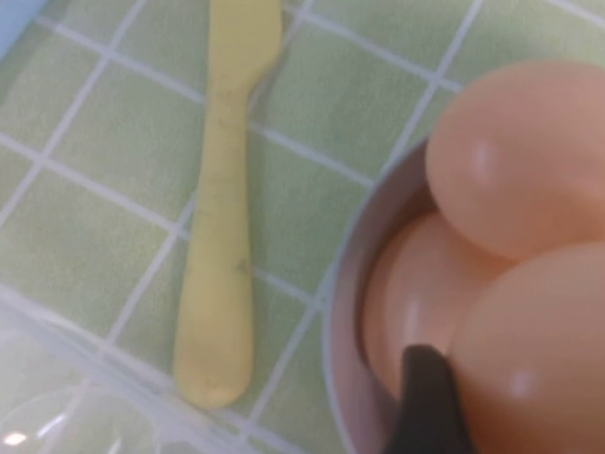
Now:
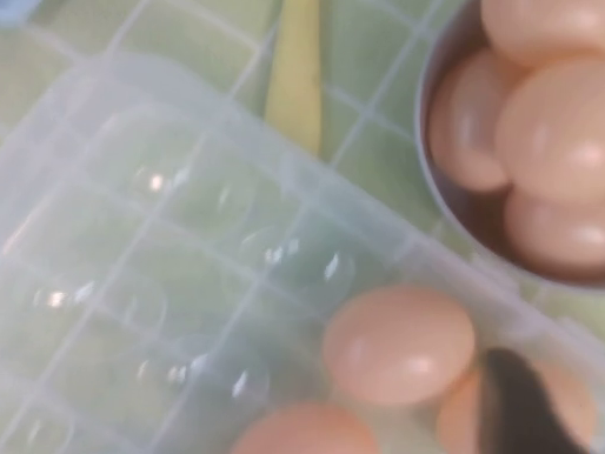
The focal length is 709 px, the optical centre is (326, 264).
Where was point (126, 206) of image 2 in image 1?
[0, 452]
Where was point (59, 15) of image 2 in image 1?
out of view
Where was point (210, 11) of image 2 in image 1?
[109, 188]
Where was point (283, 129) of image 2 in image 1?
[203, 334]
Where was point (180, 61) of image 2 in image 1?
[72, 255]
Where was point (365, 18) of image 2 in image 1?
[306, 181]
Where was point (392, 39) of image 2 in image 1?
[342, 205]
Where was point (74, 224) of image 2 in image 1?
out of view
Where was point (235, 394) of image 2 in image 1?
out of view
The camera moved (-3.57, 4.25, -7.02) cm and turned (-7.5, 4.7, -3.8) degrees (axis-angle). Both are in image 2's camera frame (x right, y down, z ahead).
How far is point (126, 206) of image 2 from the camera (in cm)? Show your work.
Match in image 1: (0, 452)
Lens distortion: small
Corrected for the turn = (0, 452) rotated by (7.5, -4.7, 3.8) degrees = (-73, 337)
Disparity in x = -73 - 126 = -199 px
Pixels from centre = -73 - 326 = -399 px
Depth = (focal length · move right - pixels from centre · move ahead) / disparity = (709 · (-3.57) - (-399) · (-7.02)) / (-199) = (-2531.13 - 2800.98) / (-199) = -5332.11 / (-199) = 26.8 cm
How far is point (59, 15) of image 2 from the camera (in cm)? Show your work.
Match in image 1: out of view, so can't triangulate
Depth by eye ≈ 27.6 cm
